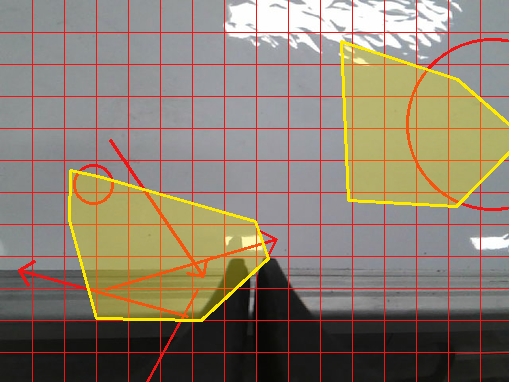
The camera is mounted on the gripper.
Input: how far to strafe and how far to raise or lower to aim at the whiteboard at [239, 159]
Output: Approximately 6 mm to the left and 13 mm up.
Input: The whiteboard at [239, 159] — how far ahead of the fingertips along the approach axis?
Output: 81 mm.
